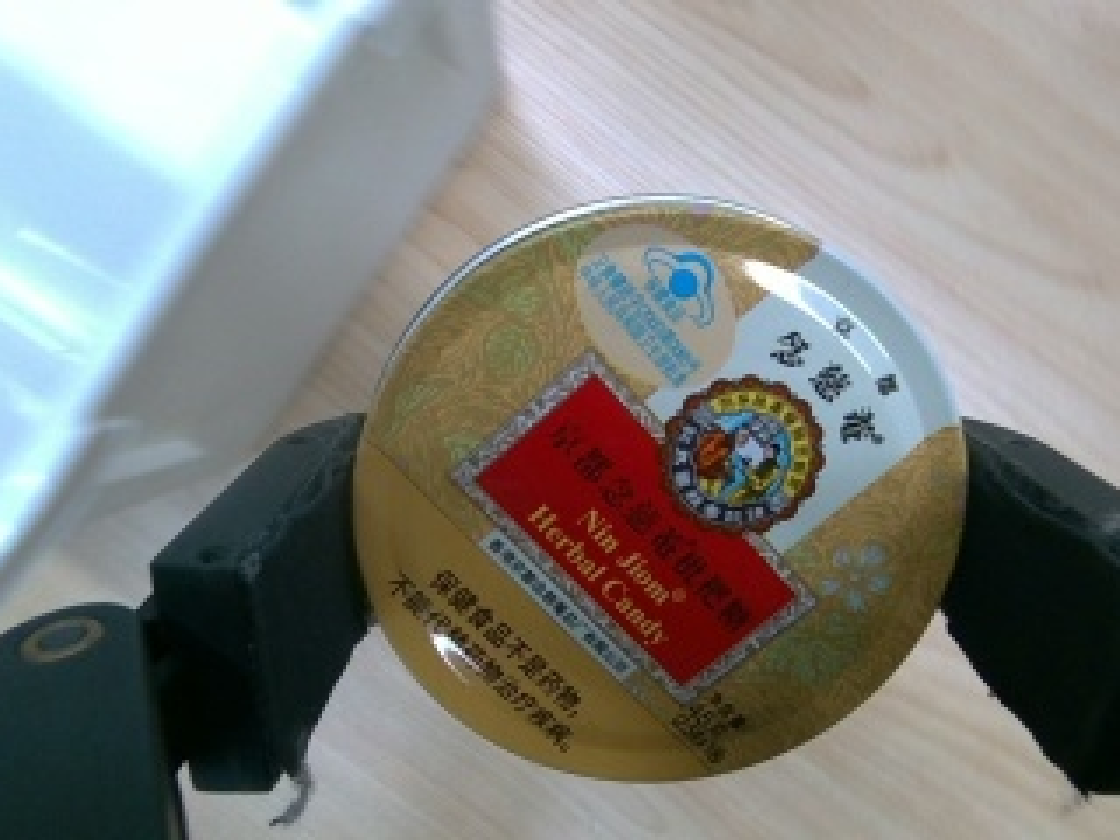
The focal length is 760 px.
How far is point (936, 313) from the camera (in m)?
0.240
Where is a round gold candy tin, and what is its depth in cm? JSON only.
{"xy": [663, 456], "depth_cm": 7.8}
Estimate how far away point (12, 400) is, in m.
0.232
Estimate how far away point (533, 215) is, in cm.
23.3
